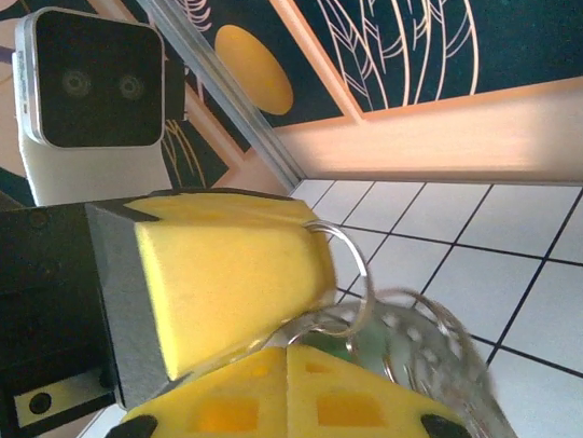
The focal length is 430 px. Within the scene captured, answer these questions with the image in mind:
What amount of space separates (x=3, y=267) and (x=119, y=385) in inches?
1.82

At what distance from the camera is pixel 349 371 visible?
78mm

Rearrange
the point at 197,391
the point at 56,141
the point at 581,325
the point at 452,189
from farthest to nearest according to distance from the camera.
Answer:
the point at 452,189
the point at 581,325
the point at 56,141
the point at 197,391

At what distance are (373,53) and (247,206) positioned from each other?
1.545 feet

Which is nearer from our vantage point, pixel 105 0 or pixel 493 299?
pixel 493 299

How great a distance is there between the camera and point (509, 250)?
0.441 meters

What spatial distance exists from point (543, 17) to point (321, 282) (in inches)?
15.80

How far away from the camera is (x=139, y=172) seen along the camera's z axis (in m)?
0.156

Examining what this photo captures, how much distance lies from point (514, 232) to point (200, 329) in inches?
17.56

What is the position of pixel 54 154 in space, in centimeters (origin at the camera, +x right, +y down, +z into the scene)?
(-7.9, -2.1, 13.9)

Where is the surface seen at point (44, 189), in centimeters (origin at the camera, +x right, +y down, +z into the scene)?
(-8.5, -1.0, 14.2)

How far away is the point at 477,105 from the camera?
1.589ft

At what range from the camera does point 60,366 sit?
12.2cm

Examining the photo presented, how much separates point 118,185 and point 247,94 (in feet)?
2.238

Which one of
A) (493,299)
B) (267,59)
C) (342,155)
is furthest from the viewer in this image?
(342,155)

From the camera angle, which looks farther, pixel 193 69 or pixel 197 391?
pixel 193 69

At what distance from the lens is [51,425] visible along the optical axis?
0.122m

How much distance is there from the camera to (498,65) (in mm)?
431

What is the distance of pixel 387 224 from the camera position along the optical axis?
1.936 feet

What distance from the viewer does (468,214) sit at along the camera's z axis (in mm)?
512

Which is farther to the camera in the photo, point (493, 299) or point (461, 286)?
point (461, 286)

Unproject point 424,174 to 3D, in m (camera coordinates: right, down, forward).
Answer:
(0.197, -0.067, 0.639)

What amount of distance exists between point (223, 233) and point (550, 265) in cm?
40.6
